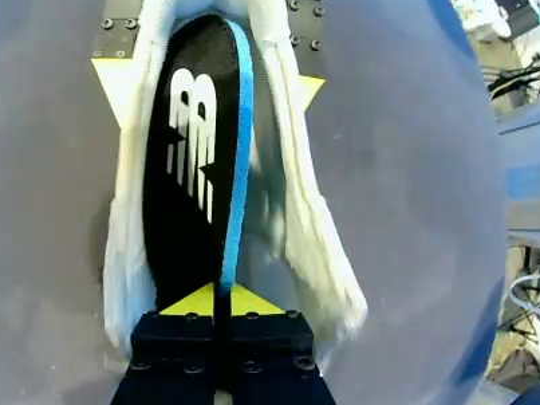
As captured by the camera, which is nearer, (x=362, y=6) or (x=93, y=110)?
(x=93, y=110)

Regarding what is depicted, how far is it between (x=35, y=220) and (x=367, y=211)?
0.241 meters

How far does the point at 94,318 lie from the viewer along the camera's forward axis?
0.156 m

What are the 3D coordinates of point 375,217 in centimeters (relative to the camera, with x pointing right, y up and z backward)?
(8.2, -1.3, -20.8)

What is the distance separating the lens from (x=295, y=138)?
93 mm

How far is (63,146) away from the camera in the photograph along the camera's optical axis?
0.151m

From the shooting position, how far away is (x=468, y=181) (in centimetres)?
24.1

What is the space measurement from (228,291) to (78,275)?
0.122 m

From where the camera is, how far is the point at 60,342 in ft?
0.485

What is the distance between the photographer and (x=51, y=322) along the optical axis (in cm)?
14.7

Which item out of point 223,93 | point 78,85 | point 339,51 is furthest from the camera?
point 339,51

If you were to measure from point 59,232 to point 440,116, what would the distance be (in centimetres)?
33.4

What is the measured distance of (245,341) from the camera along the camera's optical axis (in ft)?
0.257

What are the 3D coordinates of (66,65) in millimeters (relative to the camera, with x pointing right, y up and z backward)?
(-146, 99, -149)

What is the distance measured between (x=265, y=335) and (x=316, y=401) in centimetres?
2.7

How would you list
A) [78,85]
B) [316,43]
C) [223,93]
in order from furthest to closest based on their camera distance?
1. [78,85]
2. [316,43]
3. [223,93]

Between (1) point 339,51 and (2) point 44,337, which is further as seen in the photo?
(1) point 339,51

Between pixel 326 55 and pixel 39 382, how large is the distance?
35.9 centimetres

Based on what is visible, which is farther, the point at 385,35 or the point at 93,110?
the point at 385,35

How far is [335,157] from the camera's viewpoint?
199 mm

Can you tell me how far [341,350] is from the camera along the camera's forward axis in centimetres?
20.2

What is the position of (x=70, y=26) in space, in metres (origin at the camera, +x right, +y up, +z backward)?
(-0.152, 0.137, -0.148)

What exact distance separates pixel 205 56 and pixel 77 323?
19.0cm
